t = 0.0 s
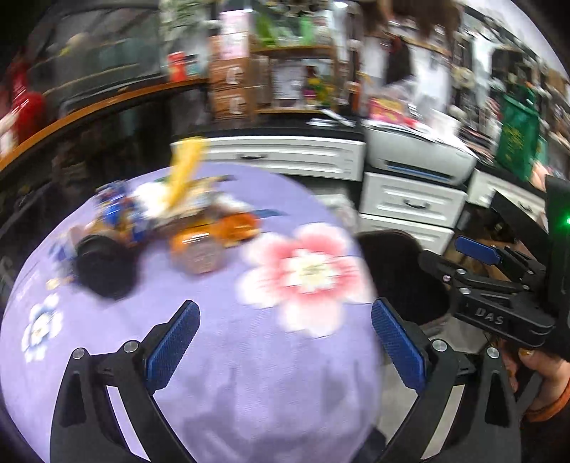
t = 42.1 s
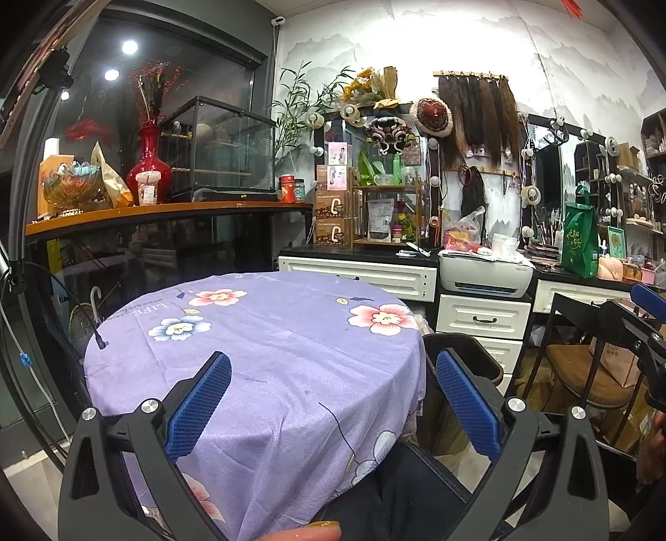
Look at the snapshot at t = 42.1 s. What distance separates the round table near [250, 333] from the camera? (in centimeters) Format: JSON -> {"answer_cm": 45.5}
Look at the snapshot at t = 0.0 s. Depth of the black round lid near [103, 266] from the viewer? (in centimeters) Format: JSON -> {"answer_cm": 17.8}
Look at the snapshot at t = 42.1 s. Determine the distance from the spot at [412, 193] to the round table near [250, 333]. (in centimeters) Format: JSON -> {"answer_cm": 107.4}
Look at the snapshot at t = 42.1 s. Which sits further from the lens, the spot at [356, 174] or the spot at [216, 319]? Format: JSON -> {"answer": "spot at [356, 174]"}
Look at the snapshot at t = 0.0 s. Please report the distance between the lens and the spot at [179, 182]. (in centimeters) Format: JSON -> {"answer_cm": 22.7}
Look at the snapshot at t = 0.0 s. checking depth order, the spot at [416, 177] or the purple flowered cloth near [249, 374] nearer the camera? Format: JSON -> {"answer": "purple flowered cloth near [249, 374]"}
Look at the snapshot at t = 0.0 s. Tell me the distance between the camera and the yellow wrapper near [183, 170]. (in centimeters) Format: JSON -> {"answer_cm": 22.5}
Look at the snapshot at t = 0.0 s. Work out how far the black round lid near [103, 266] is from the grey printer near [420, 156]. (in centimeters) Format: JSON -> {"answer_cm": 80.3}
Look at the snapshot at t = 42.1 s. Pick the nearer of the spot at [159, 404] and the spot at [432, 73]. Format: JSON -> {"answer": "spot at [159, 404]"}
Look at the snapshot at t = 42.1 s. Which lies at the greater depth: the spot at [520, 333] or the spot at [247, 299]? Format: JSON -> {"answer": "spot at [520, 333]"}
